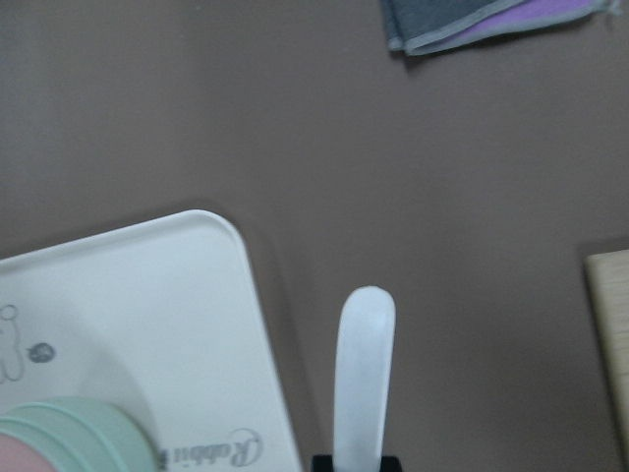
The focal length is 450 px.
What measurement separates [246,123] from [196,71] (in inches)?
2.06

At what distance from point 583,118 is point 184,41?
256mm

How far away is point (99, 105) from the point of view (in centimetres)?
33.6

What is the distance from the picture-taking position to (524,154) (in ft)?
0.855

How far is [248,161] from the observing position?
307 mm

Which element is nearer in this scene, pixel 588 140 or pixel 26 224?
pixel 588 140

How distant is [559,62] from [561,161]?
0.055m

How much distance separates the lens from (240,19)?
11.87 inches

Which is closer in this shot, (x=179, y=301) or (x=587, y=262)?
(x=587, y=262)

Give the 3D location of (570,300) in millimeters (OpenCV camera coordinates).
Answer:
(146, 38, 259)

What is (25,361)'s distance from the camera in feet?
1.221

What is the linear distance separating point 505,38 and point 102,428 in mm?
343

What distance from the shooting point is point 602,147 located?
0.250 metres

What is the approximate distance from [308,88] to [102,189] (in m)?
0.173

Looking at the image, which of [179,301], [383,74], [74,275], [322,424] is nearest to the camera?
[383,74]

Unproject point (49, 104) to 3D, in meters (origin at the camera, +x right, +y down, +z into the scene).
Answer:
(-0.205, -0.100, 0.349)

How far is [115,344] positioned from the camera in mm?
346

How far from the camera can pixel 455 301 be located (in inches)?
10.91

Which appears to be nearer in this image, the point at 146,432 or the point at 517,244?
the point at 517,244

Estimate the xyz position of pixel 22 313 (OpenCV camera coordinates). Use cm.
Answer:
(-23.9, 6.4, 36.9)

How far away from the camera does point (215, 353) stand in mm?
322

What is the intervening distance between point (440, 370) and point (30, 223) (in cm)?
32.8

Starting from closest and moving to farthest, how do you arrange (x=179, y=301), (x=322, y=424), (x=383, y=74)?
(x=383, y=74) < (x=322, y=424) < (x=179, y=301)
